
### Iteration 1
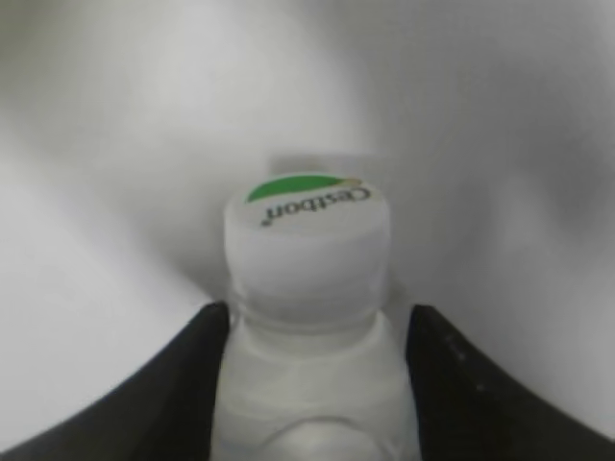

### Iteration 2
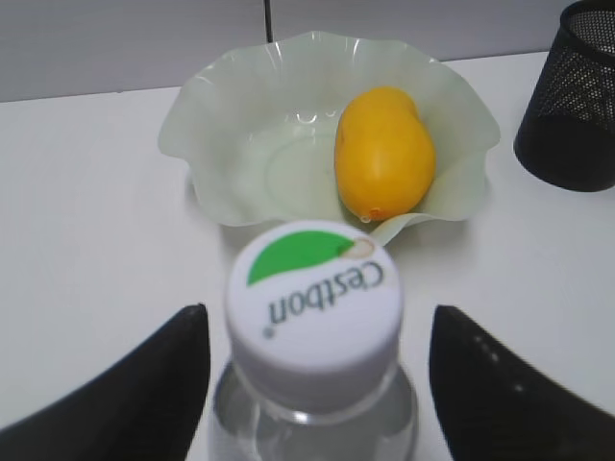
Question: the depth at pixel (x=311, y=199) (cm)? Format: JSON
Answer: {"value_cm": 32.9}

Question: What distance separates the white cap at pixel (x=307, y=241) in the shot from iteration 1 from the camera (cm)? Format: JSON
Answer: {"value_cm": 9.0}

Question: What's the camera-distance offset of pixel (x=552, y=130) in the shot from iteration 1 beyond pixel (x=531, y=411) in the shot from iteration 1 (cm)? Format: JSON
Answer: {"value_cm": 3.9}

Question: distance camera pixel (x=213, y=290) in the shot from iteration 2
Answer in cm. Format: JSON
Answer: {"value_cm": 28.0}

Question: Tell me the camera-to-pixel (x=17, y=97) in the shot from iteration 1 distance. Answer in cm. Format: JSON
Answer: {"value_cm": 11.4}

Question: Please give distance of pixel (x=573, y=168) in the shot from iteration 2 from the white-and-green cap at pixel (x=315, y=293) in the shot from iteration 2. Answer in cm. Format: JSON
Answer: {"value_cm": 30.1}

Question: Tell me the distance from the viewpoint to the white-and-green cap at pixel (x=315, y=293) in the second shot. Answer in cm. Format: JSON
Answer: {"value_cm": 8.5}

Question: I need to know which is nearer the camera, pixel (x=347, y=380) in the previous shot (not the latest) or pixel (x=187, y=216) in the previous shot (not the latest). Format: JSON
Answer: {"value": "pixel (x=347, y=380) in the previous shot (not the latest)"}

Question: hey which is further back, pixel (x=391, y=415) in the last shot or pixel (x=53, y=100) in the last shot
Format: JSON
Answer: {"value": "pixel (x=53, y=100) in the last shot"}

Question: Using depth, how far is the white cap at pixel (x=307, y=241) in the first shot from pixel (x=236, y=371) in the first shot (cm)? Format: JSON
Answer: {"value_cm": 3.4}

